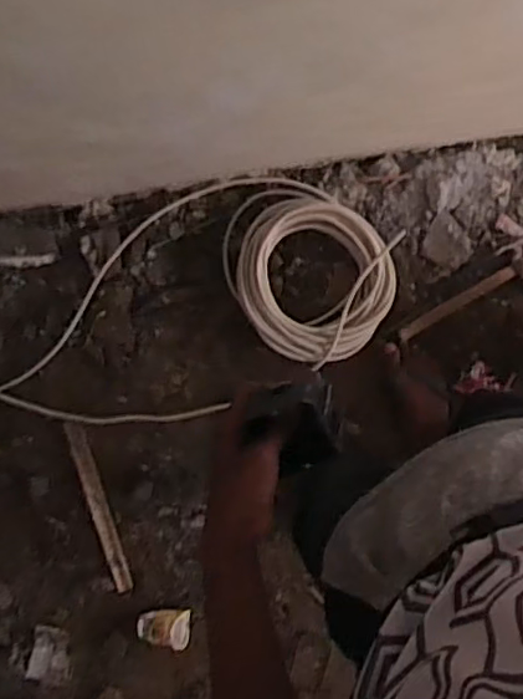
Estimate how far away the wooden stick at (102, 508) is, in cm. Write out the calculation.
Endpoints: (71, 423), (126, 593)
Actual size ~ 35.3 cm
Size in the image = sqrt((126 - 71)**2 + (593 - 423)**2) = 179 px
Focal length ~ 710 px
Depth = focal length * actual size / size in the image = 710 * 35.3 / 179 = 140.0 cm
